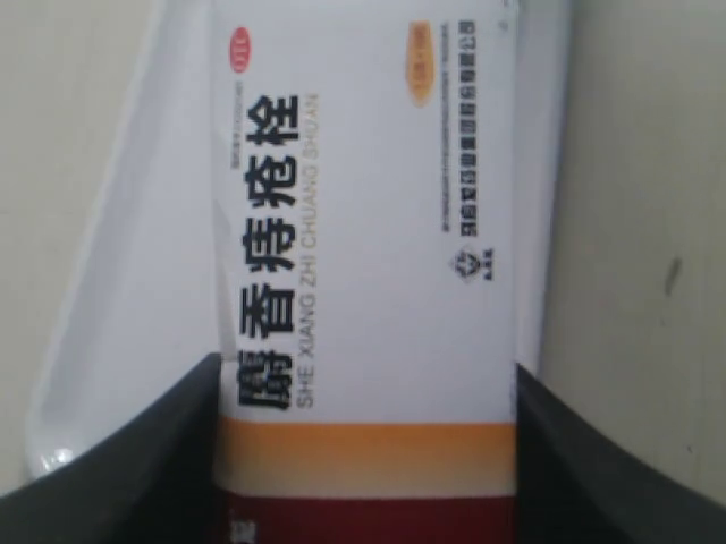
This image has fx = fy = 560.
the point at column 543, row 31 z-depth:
0.23 m
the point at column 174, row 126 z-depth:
0.27 m
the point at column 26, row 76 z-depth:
0.30 m
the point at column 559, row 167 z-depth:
0.22 m
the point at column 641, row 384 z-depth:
0.19 m
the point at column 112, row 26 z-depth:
0.30 m
